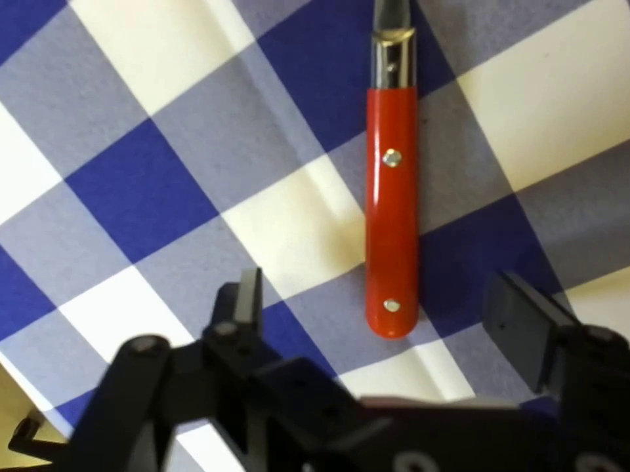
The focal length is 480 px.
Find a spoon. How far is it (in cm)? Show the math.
Location: (391, 210)
Edge pixels: (366, 170), (418, 170)
Apparent span = 418 - 366 = 52 px
True span ≈ 1.6 cm
Distance from the camera = focal length * true span / apparent span = 480 * 1.6 / 52 = 14.8 cm
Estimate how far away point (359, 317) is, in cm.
18.6
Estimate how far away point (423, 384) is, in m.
0.195
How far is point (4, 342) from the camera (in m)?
0.223
